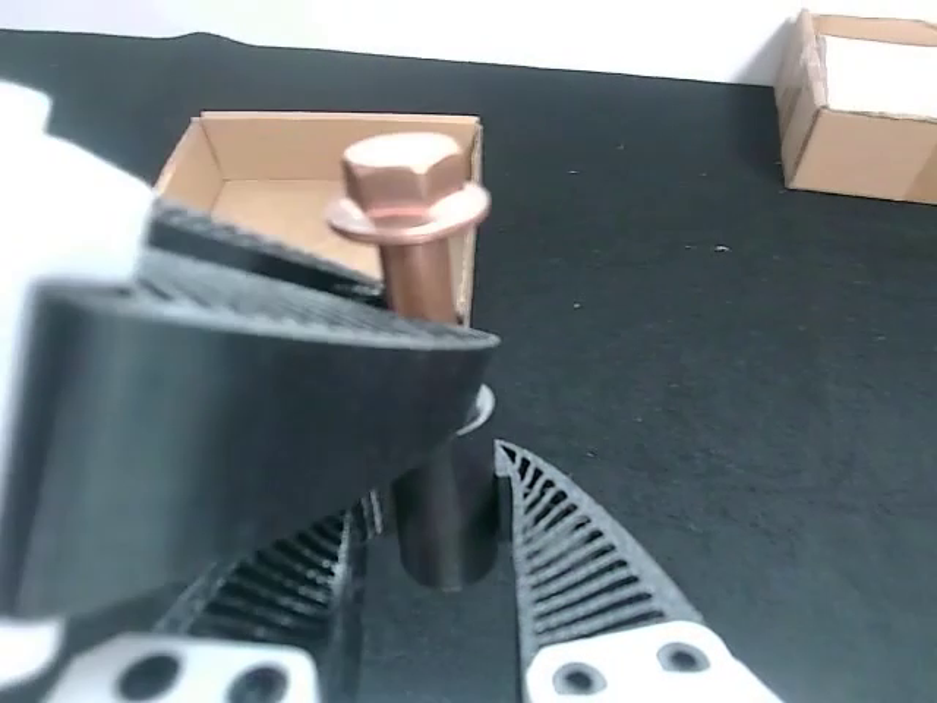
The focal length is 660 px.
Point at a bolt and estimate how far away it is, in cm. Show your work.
Pixel: (412, 198)
Edge pixels: (386, 289), (429, 133)
Size in pixels = sqrt((429 - 386)^2 + (289 - 133)^2) = 162 px
Actual size: about 2.5 cm
Depth = focal length * actual size / size in pixels = 660 * 2.5 / 162 = 10.2 cm
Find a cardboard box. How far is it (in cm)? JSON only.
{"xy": [258, 169], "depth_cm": 38.7}
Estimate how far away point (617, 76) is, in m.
0.460
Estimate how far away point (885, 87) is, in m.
0.359
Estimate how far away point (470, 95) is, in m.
0.450
